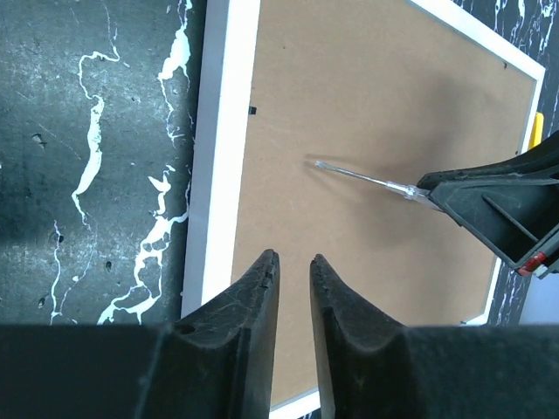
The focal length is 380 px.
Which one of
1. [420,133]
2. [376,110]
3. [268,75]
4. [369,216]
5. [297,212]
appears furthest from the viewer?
[420,133]

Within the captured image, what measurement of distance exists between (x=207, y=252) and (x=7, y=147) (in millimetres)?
103

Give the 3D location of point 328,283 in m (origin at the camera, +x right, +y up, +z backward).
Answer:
(0.014, -0.021, -0.106)

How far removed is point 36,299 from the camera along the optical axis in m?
0.188

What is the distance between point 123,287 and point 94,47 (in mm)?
124

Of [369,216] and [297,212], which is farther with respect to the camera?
[369,216]

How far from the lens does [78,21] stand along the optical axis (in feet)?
0.571

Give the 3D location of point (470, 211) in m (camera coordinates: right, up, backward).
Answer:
(0.129, -0.001, -0.247)

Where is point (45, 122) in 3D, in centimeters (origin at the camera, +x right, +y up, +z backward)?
(-10.5, 3.9, -17.5)

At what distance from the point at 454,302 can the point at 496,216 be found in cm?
22.6

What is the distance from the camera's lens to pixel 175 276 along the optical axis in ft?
0.758

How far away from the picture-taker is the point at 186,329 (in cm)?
7.5

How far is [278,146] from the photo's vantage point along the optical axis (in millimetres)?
231

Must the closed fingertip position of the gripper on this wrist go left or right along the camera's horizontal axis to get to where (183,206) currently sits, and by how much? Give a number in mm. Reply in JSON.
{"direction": "left", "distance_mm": 61}

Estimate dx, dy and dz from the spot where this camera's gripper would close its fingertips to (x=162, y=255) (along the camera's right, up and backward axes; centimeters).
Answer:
(-7.3, -0.8, -7.4)

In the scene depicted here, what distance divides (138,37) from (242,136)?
0.070 metres

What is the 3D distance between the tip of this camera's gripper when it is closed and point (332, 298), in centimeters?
5.5

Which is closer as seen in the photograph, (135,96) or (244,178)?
(135,96)

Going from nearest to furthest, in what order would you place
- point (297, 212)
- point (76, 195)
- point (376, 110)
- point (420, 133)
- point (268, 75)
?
point (76, 195), point (268, 75), point (297, 212), point (376, 110), point (420, 133)

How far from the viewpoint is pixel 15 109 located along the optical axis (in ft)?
0.549

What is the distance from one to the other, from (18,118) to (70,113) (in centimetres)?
2.0

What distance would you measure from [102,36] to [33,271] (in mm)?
116

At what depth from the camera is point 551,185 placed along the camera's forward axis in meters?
0.238

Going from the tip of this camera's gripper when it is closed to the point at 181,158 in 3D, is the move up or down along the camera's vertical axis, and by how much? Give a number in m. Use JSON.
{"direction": "up", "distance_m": 0.048}

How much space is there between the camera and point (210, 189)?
20.8 centimetres

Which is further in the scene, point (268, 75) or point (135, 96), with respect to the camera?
point (268, 75)

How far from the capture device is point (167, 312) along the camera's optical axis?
0.764 ft
